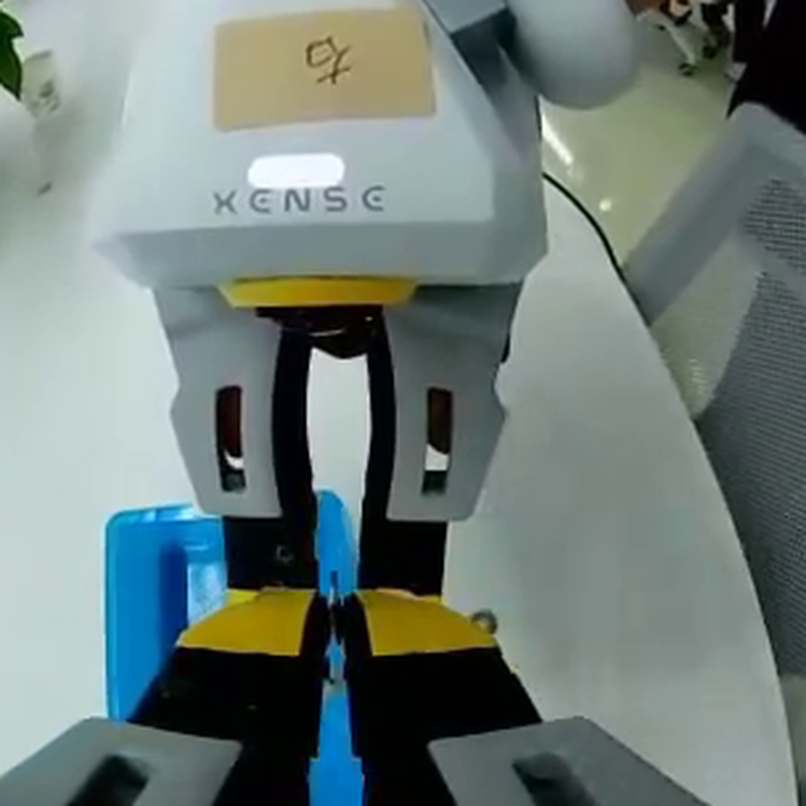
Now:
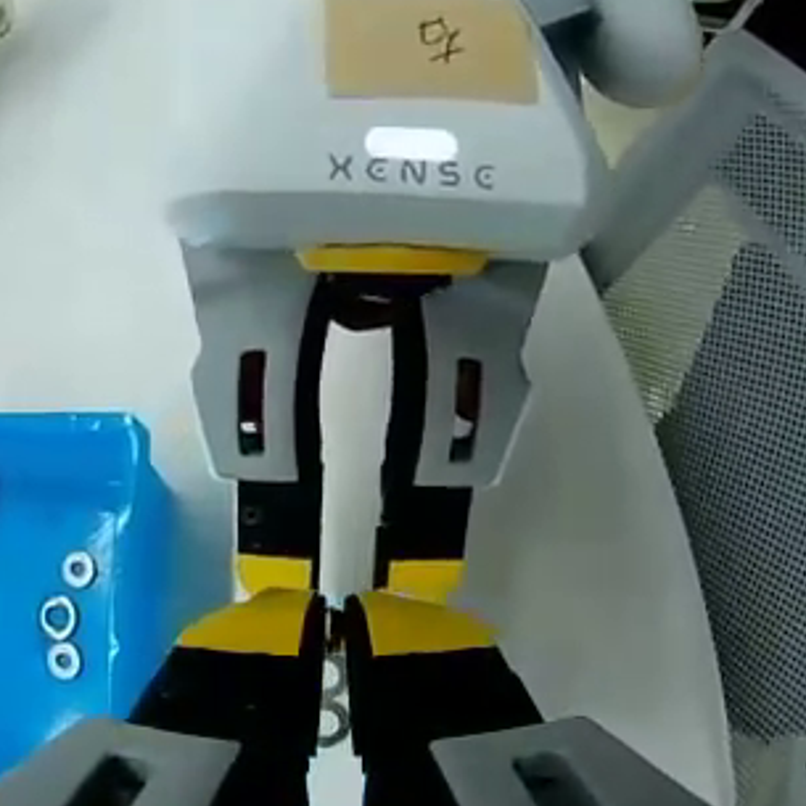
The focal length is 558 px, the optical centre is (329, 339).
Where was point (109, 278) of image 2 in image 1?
hidden
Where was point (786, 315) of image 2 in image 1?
[801, 341]
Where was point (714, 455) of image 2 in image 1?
[750, 453]
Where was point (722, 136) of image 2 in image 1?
[744, 197]
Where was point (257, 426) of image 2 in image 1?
moved
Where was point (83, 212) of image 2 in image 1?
hidden
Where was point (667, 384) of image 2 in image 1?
[707, 395]
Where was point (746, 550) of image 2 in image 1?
[780, 530]
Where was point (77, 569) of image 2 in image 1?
hidden
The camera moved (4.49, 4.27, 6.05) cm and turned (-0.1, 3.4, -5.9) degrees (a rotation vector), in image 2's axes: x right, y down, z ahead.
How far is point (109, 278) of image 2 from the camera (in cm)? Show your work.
In image 1: hidden, so can't triangulate
Estimated depth: about 30.0 cm
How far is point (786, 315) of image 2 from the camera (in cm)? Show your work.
In image 1: (801, 341)
Lens distortion: too large to triangulate
Estimated depth: about 22.1 cm
